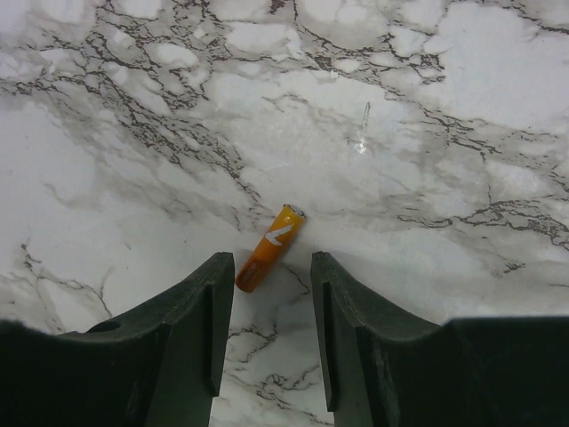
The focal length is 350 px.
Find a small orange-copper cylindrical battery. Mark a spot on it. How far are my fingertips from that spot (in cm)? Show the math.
Where the fingertips would meet: pixel (272, 261), depth ≈ 14.9 cm
Small orange-copper cylindrical battery: pixel (289, 221), depth ≈ 14.6 cm
Ahead = object depth − fingertip depth = 14.6 − 14.9 = -0.3 cm
Right of the fingertips ≈ 0.7 cm
Down from the fingertips ≈ -1.7 cm
Total distance = √(ahead² + right² + down²) = √((-0.3)² + 0.7² + (-1.7)²) = 1.9 cm
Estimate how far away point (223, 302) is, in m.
0.120
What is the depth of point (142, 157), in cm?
16.7
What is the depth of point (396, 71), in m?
0.138
